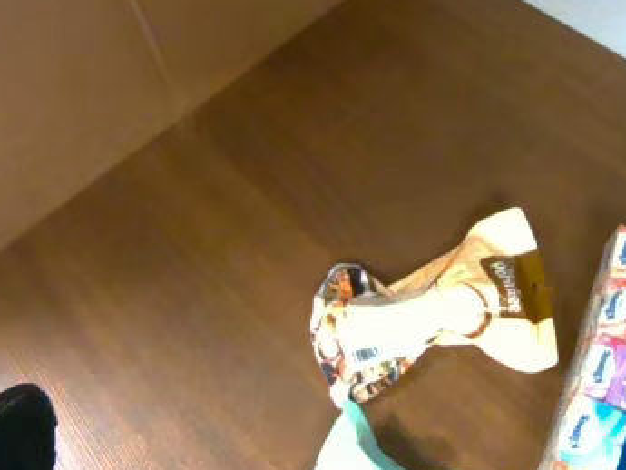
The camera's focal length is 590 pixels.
Prompt: Say which is nearer to the lens: the point at (x=198, y=104) or the point at (x=80, y=104).
Options: the point at (x=198, y=104) | the point at (x=80, y=104)
Response: the point at (x=80, y=104)

Prompt: Quick one: depth of the point at (x=559, y=238)?
Options: 23.7 cm | 36.6 cm | 56.3 cm
Response: 56.3 cm

Prompt: Please tell me the depth of the point at (x=167, y=173) as seen from the camera.
Options: 31.2 cm | 66.8 cm
Response: 66.8 cm

Prompt: From this vantage point, how far off is the point at (x=269, y=336)?
Options: 96.4 cm | 56.2 cm | 165.3 cm | 32.7 cm
Response: 56.2 cm

Prompt: The point at (x=104, y=356): more than 110 cm from the lens or not?
Options: Yes | No
Response: No

Prompt: dist the point at (x=574, y=351) to the point at (x=198, y=104)?
Options: 49.2 cm | 25.2 cm
Response: 49.2 cm

Prompt: Depth estimate for the point at (x=574, y=351), please.
Options: 51.1 cm | 23.5 cm | 34.7 cm
Response: 51.1 cm

Prompt: Length of the straight line joining the point at (x=167, y=173) and the point at (x=269, y=336)?
Options: 22.7 cm | 13.2 cm
Response: 22.7 cm

